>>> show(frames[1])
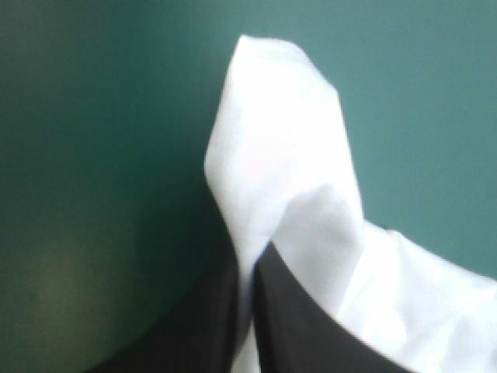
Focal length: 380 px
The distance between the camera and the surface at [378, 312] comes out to 154 mm.
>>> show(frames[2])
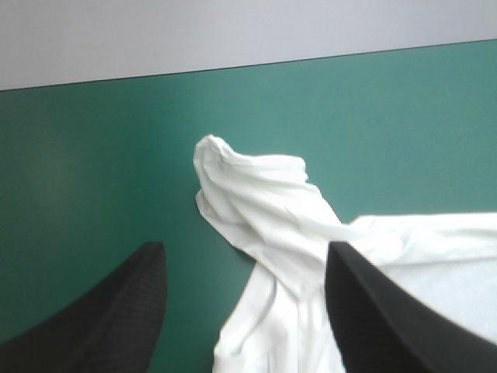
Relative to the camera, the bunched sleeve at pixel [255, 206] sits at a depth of 419 mm.
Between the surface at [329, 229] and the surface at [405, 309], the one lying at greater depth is the surface at [329, 229].
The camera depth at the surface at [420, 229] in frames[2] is 425 mm.
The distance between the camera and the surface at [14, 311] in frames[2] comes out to 385 mm.
